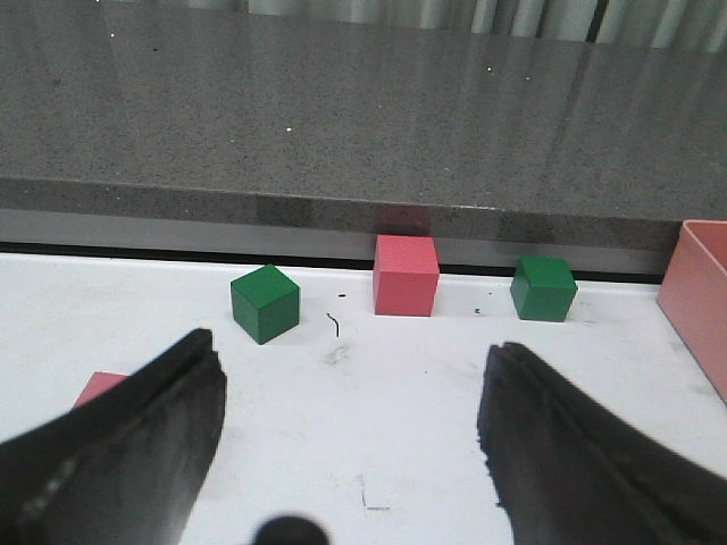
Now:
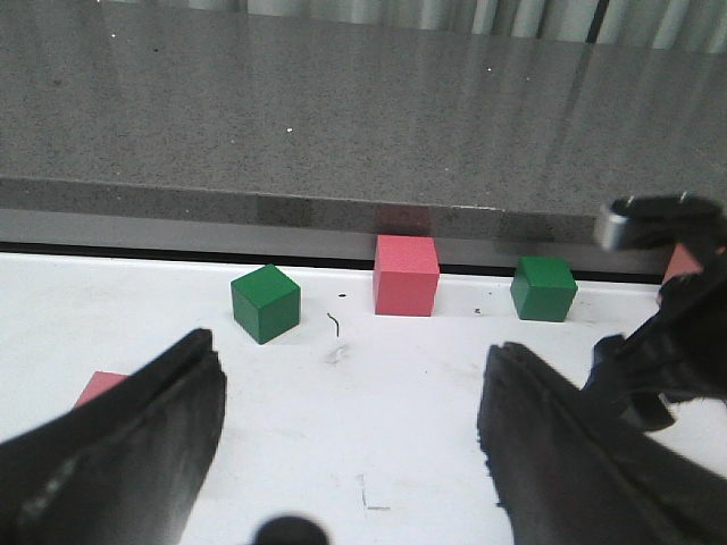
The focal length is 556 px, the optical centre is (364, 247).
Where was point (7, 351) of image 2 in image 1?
[6, 351]
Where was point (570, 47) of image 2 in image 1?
[570, 46]
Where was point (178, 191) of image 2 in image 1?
[178, 191]
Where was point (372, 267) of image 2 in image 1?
[371, 267]
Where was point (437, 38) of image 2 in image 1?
[437, 37]
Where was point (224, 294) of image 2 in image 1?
[223, 294]
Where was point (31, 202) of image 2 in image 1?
[30, 202]
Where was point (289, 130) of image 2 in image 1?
[288, 129]
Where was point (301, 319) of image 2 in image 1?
[301, 319]
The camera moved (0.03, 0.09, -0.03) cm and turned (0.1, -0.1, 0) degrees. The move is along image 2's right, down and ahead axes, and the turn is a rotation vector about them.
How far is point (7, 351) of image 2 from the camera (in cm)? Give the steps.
Match in image 1: (6, 351)
Lens distortion: small
Corrected for the turn = (6, 351) rotated by (-0.1, 0.1, 0) degrees = (7, 352)
Shift in y = 352 - 351 = 1 px, too small to triangulate
Depth: about 50.1 cm
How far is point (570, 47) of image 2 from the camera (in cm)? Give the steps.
Match in image 1: (570, 46)
Lens distortion: small
Corrected for the turn = (570, 46) rotated by (-0.1, 0.1, 0) degrees = (571, 47)
Shift in x = 571 - 570 = 1 px, too small to triangulate
Depth: about 107.5 cm
